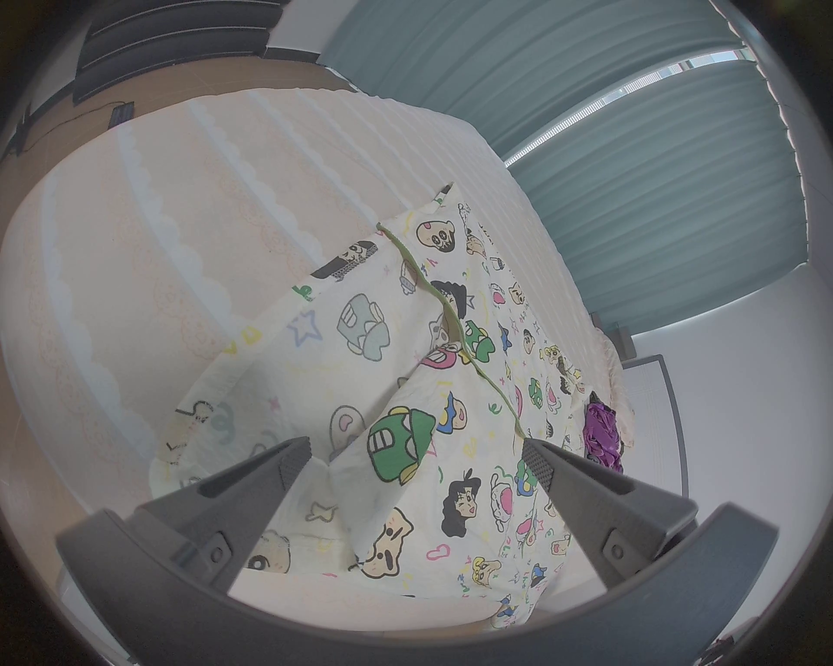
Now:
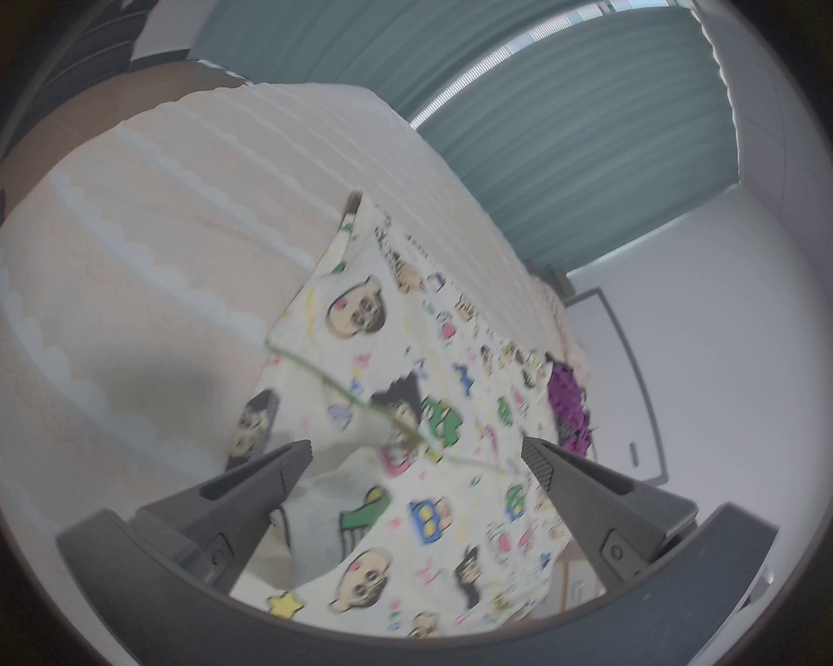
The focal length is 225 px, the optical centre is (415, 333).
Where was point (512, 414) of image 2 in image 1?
[542, 401]
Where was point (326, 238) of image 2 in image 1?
[424, 201]
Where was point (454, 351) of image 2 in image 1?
[500, 314]
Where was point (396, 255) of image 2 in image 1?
[469, 230]
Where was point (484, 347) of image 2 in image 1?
[528, 332]
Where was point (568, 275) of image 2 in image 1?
[632, 337]
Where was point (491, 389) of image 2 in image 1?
[526, 364]
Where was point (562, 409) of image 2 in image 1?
[595, 444]
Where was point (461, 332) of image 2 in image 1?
[509, 307]
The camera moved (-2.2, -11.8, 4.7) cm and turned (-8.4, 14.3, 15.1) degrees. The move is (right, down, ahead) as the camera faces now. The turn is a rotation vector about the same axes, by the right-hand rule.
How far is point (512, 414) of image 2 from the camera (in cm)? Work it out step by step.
In image 1: (542, 401)
Lens distortion: too large to triangulate
Depth by eye ≈ 33.8 cm
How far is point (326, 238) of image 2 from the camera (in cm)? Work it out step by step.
In image 1: (424, 201)
Lens distortion: too large to triangulate
Depth by eye ≈ 19.4 cm
